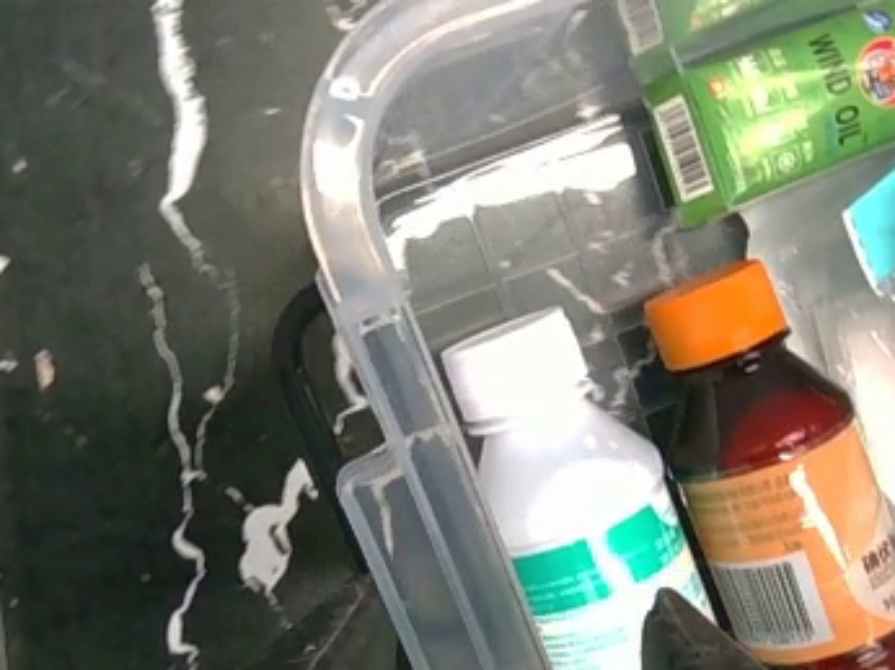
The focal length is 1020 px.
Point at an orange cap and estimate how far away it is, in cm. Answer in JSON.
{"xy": [720, 311], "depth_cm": 21.9}
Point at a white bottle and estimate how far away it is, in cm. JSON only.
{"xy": [572, 479], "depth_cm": 21.0}
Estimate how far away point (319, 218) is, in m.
0.138
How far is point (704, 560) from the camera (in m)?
0.241
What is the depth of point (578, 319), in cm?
24.4
